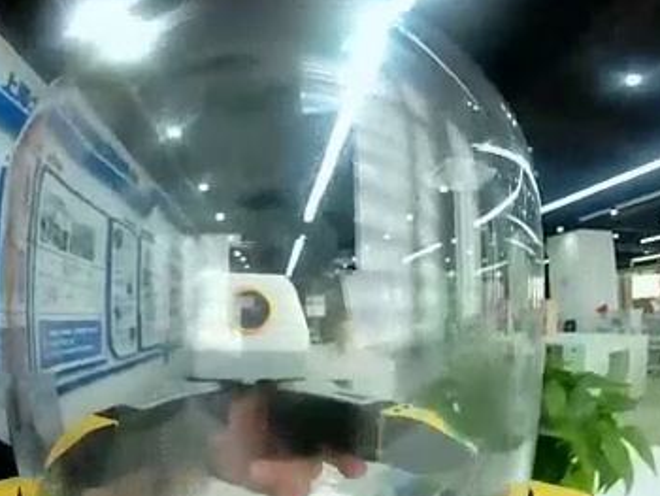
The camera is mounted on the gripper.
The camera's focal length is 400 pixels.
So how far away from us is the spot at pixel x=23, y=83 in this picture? 1.58 m
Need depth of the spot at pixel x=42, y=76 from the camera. 1.75 m
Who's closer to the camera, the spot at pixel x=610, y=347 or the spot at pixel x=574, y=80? The spot at pixel x=574, y=80
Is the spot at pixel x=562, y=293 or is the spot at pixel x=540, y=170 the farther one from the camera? The spot at pixel x=562, y=293
